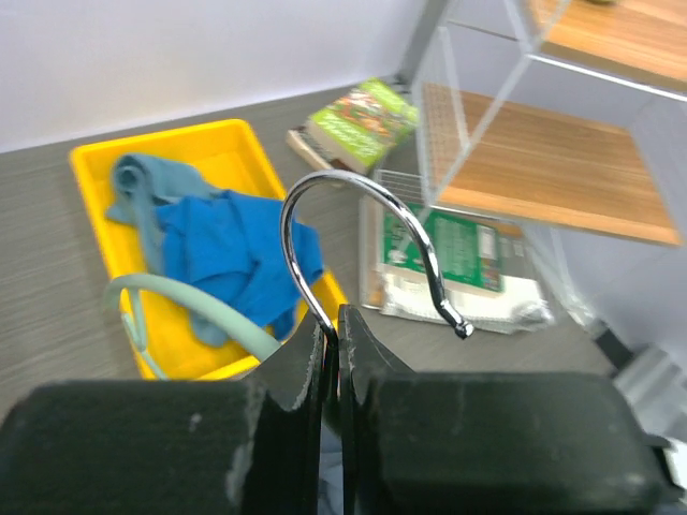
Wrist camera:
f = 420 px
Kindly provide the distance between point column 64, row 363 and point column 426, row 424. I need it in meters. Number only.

0.570

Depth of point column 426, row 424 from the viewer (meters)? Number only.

0.032

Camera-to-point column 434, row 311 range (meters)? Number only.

0.609

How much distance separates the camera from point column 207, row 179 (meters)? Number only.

0.657

